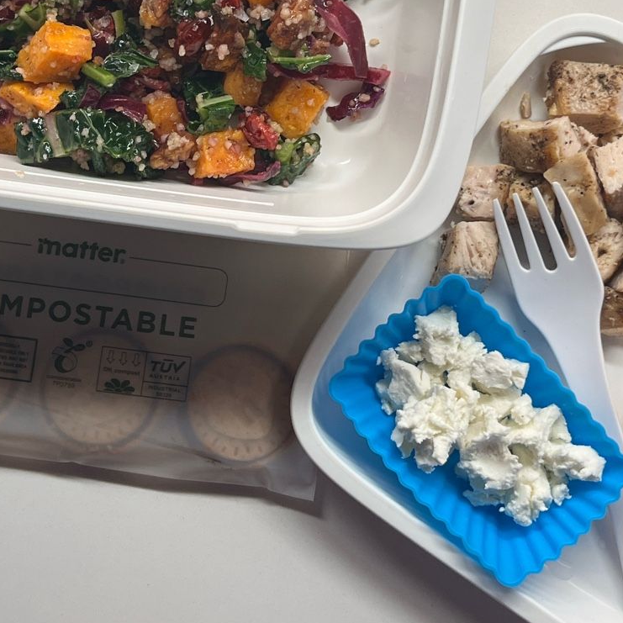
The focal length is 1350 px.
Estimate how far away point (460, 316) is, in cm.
39.7
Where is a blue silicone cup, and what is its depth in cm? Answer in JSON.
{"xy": [443, 481], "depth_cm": 40.1}
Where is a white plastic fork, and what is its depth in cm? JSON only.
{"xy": [588, 378], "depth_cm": 40.9}
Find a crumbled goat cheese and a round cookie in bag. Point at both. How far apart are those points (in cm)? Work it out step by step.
Crumbled goat cheese: pixel (478, 419), depth ~ 38.8 cm
Round cookie in bag: pixel (95, 390), depth ~ 42.6 cm
Gap in the image plane ~ 11.7 cm
Depth gap = 42.6 - 38.8 = 3.8 cm
Total distance = sqrt(gap in the image plane**2 + depth gap**2) = sqrt(11.7**2 + 3.8**2) = 12.3 cm
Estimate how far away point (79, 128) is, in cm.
38.1
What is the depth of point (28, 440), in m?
0.425
